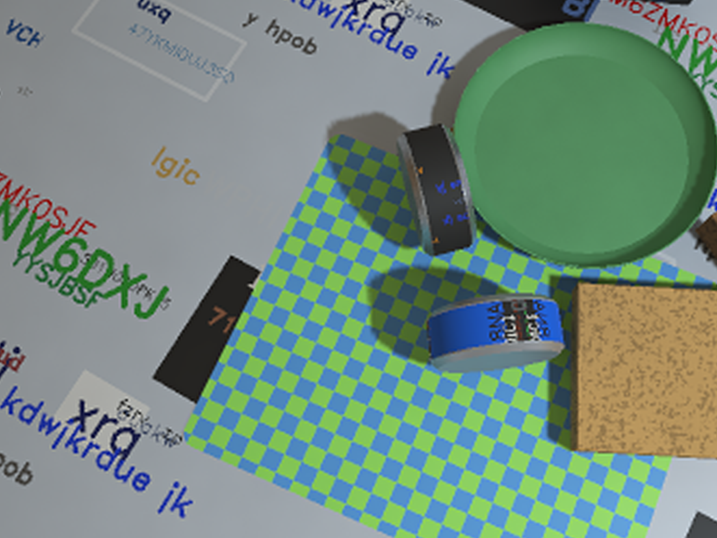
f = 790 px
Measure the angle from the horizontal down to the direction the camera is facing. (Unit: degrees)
74
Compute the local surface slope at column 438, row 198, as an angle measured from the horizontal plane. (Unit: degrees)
27
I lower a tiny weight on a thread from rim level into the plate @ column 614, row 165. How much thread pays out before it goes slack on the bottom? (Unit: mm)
19
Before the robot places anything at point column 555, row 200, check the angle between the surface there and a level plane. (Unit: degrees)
0
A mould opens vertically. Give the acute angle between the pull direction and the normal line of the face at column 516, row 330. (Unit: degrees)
13
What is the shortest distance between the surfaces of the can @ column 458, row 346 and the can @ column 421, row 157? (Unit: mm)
40
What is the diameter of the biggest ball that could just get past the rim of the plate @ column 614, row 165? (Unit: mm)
187
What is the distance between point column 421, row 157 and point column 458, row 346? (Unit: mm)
119
